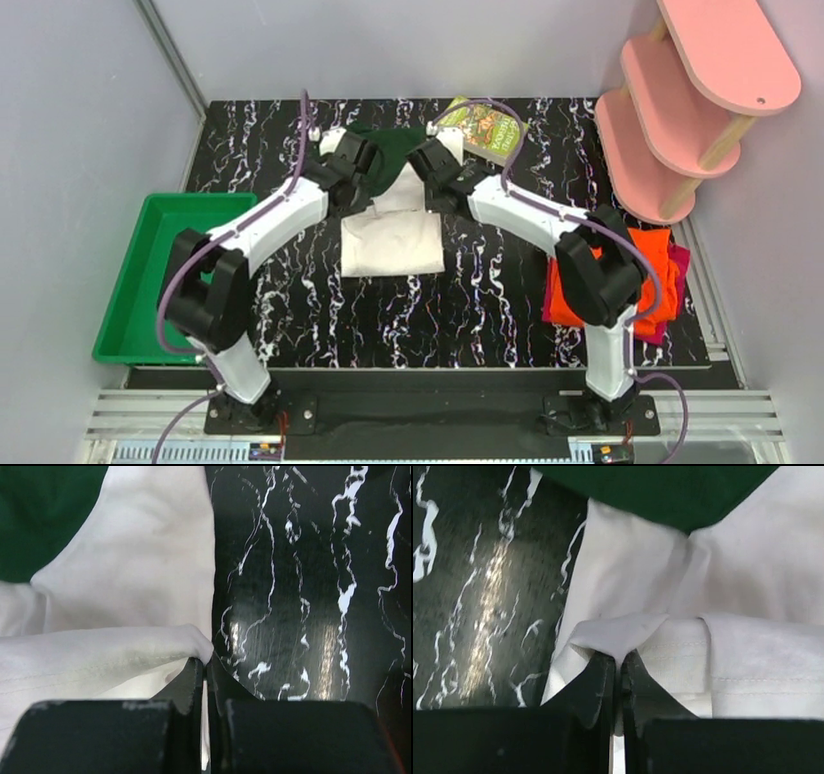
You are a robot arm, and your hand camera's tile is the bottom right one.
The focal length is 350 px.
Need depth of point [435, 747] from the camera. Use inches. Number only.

1.3

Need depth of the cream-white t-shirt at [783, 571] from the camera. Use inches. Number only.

9.3

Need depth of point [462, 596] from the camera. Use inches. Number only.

9.2

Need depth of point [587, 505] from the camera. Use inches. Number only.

8.9

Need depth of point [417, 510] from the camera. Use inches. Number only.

8.6

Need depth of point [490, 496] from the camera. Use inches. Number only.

8.7

